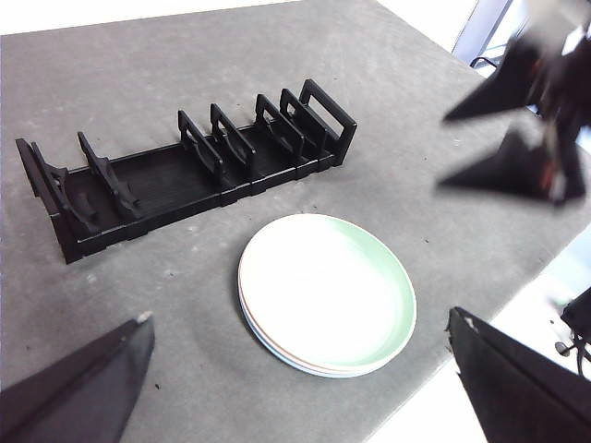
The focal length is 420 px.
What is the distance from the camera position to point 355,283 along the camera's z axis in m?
0.52

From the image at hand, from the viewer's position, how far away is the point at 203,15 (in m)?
0.86

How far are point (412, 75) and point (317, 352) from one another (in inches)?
26.63

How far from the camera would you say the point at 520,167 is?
0.923ft

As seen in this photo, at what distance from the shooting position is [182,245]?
0.50 metres

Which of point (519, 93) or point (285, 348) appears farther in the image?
point (285, 348)

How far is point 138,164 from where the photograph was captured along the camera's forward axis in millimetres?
549

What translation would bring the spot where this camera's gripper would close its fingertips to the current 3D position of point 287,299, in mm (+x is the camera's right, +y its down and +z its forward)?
(-18, 59, 353)

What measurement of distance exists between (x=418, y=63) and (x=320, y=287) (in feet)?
2.18

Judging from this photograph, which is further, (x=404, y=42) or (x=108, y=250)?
(x=404, y=42)

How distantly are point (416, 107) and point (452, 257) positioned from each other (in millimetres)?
361

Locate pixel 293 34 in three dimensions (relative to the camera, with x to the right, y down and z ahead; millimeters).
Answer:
(-20, -398, 893)

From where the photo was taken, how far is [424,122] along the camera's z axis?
0.79 m

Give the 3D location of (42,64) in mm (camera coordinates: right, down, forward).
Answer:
(-400, -243, 648)

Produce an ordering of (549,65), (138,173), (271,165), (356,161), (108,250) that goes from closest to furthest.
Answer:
(549,65), (108,250), (138,173), (271,165), (356,161)

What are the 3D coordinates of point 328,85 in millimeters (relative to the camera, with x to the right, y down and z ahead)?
(49, -260, 799)

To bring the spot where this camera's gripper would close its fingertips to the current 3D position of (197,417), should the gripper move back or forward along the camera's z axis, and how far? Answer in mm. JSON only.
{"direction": "forward", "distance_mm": 260}

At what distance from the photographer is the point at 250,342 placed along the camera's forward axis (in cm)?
43.9

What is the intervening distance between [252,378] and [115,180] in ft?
0.96

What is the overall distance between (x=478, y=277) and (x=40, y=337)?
20.41 inches

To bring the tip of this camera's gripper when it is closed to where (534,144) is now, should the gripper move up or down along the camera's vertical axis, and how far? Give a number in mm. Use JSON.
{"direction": "up", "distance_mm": 82}

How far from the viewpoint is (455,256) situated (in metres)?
0.59

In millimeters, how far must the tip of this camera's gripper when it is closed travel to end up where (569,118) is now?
254

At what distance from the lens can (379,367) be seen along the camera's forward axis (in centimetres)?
45.3

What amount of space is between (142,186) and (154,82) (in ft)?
0.78

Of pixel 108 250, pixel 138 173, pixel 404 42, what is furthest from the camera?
pixel 404 42

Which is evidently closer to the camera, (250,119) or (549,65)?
(549,65)
